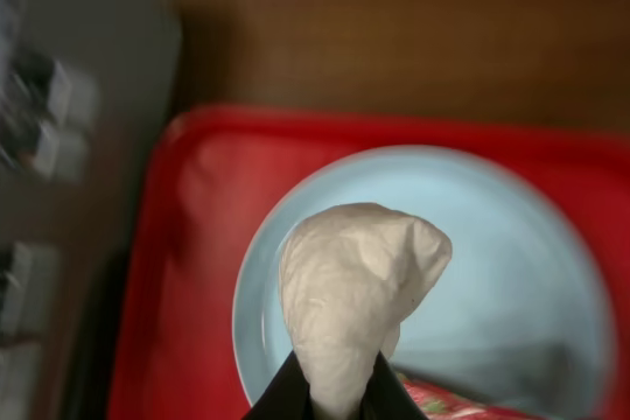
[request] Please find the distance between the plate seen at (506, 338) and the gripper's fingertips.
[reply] 12.0 cm.
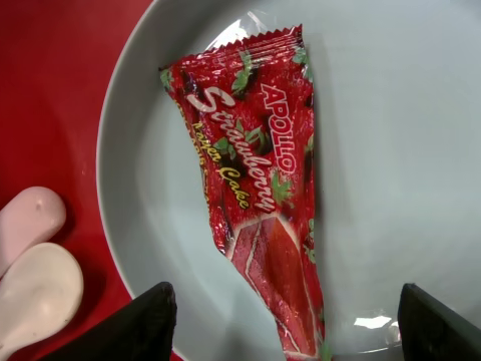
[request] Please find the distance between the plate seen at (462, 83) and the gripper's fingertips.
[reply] 10.2 cm.
